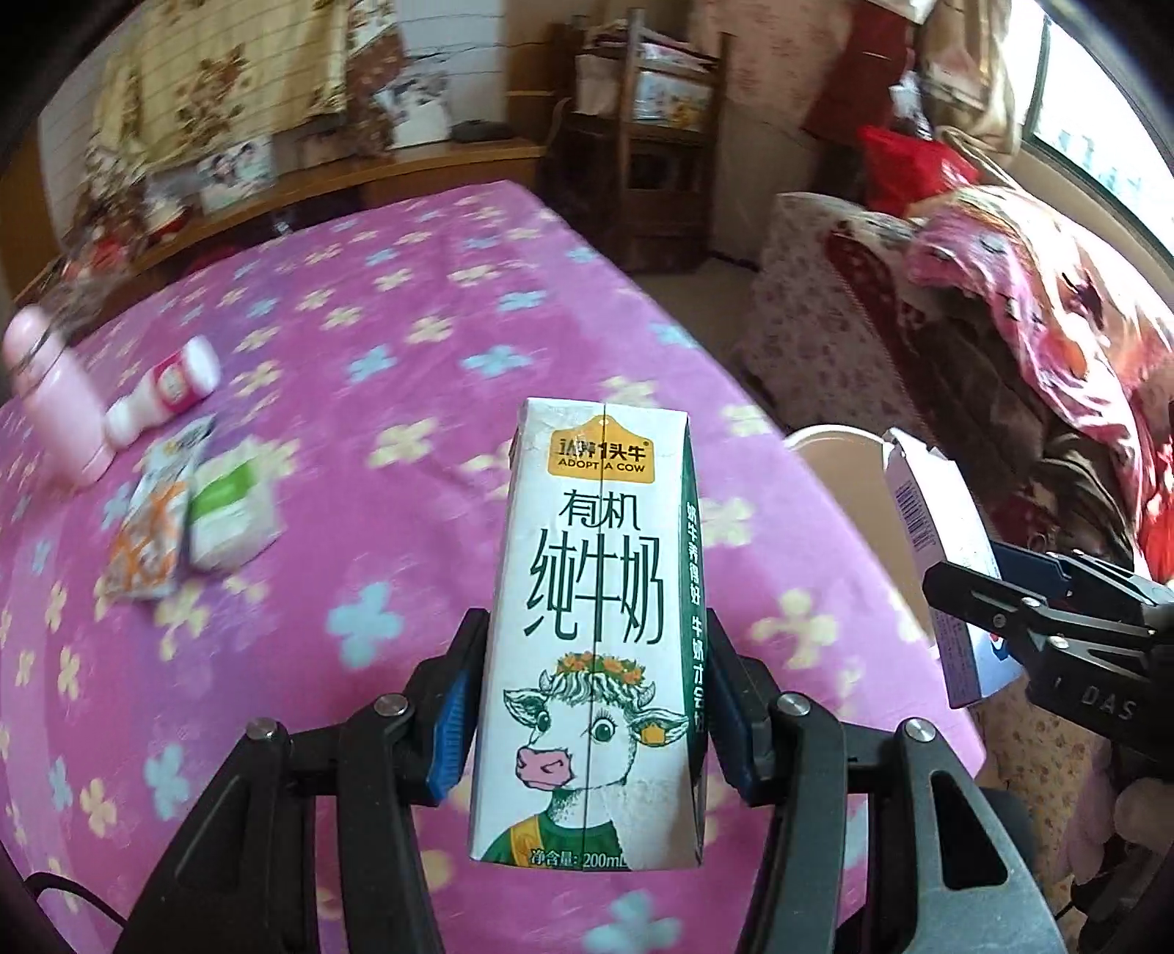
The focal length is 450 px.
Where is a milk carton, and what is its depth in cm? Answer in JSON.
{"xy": [594, 630], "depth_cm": 9.1}
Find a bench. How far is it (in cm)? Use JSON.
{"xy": [412, 293], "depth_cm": 35.9}
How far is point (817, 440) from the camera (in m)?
0.43
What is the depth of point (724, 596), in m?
0.21
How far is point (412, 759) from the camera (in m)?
0.07
